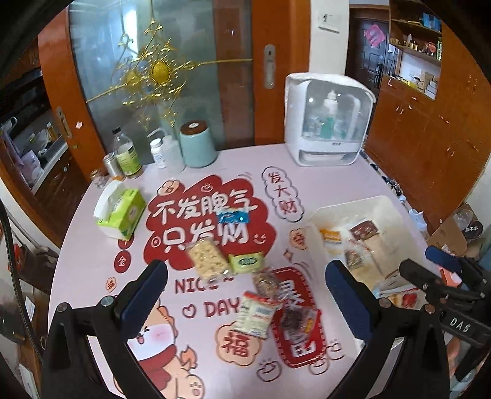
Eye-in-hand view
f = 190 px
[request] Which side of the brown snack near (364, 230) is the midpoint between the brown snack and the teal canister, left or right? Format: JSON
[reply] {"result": "left"}
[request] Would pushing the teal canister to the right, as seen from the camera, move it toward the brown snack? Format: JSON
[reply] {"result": "yes"}
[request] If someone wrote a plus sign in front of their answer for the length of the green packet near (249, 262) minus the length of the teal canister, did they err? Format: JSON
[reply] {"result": "yes"}
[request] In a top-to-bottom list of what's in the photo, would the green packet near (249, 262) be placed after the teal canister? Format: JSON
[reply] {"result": "yes"}
